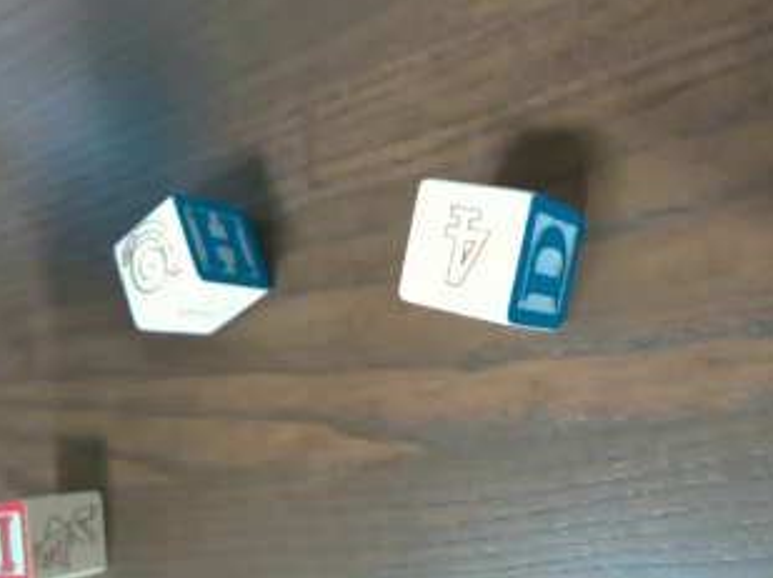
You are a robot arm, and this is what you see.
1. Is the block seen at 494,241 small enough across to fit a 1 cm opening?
no
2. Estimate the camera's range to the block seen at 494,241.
Its depth is about 18.1 cm.
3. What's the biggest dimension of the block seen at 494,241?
around 4.0 cm
